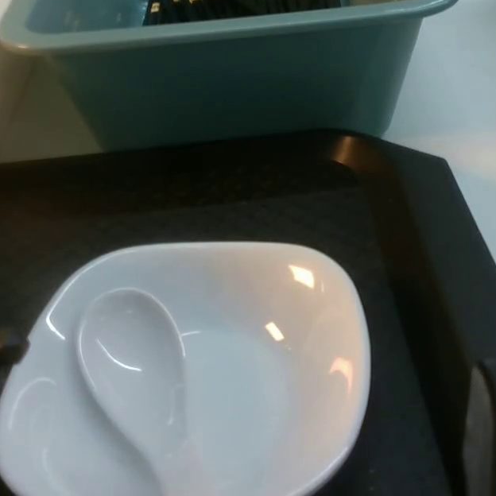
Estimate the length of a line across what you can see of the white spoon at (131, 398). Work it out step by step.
Physical size: about 3.1 cm
Edges: (99, 405), (184, 387)
Size in pixels = sqrt((184 - 99)^2 + (405 - 387)^2) = 87 px
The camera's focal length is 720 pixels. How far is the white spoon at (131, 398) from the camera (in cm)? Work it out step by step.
Depth = focal length * physical size / size in pixels = 720 * 3.1 / 87 = 25.7 cm
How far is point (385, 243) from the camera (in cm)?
33.0
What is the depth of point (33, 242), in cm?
35.5
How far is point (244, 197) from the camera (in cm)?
37.1
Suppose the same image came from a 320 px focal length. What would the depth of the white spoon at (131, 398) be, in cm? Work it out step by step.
Depth = focal length * physical size / size in pixels = 320 * 3.1 / 87 = 11.4 cm
